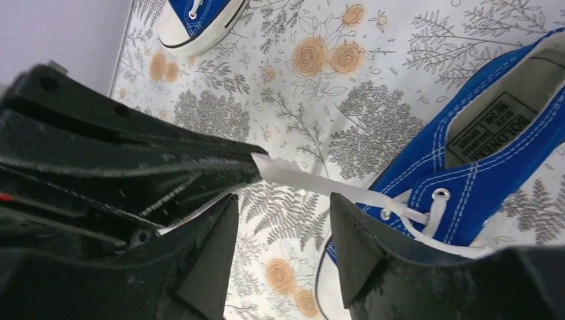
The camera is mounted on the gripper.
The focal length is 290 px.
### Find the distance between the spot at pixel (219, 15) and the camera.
33.4 cm.

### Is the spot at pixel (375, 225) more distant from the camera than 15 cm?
No.

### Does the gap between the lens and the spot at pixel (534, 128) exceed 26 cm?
No.

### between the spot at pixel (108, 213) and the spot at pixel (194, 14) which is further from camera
The spot at pixel (194, 14).

